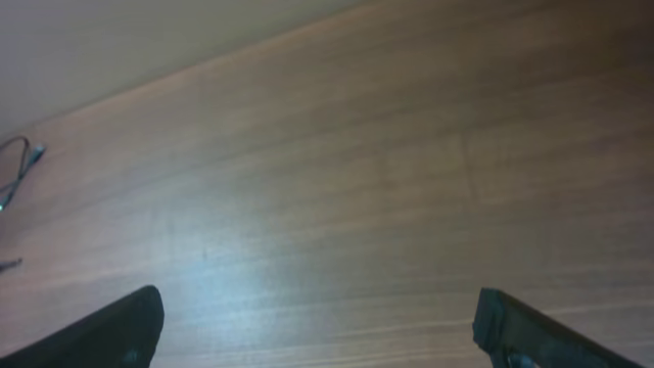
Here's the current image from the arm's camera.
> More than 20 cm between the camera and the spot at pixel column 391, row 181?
Yes
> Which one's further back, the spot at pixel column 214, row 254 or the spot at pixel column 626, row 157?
The spot at pixel column 214, row 254
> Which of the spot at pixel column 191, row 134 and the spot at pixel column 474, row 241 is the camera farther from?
The spot at pixel column 191, row 134
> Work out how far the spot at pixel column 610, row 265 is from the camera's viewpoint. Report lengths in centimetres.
~33.0 cm
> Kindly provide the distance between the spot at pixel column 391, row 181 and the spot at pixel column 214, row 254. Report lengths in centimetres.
~27.0 cm
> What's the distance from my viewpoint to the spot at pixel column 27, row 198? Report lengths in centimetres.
~65.0 cm
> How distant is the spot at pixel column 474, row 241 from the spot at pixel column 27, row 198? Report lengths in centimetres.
~80.8 cm
